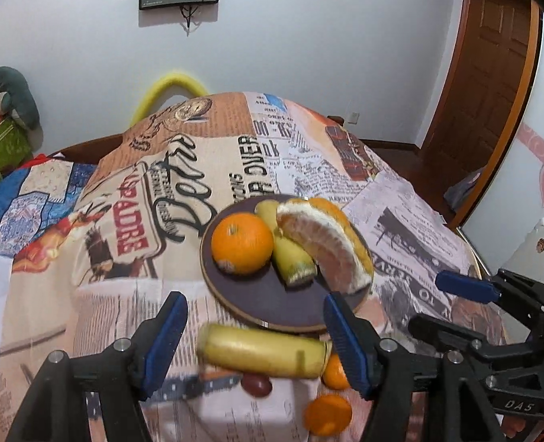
**How distant is the dark round plate @ 256,299 from the loose banana @ 262,355?**
0.066 metres

**How do the dark round plate @ 256,299 and the loose banana @ 262,355 compare, which is closer to the camera?**
the loose banana

**What's the camera's distance to the pomelo wedge @ 330,246?**
0.228 metres

**Give me the depth of pixel 407,303.**
0.246 metres

**Between pixel 68,322 and the dark red fruit @ 256,385, what's the distance?**
0.214 metres

**Along the viewing direction, how far away is the dark red fruit @ 256,385?**
0.163 metres

**Depth reading at pixel 299,255?**
0.245 metres

**Compute the depth of pixel 361,169 in camera coordinates.**
0.480 metres

